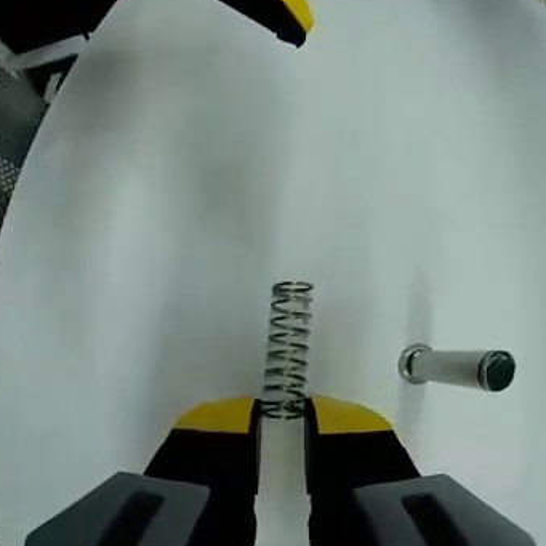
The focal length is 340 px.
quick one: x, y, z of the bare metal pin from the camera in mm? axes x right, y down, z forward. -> 55, 34, 85
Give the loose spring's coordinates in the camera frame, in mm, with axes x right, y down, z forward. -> 7, 30, 122
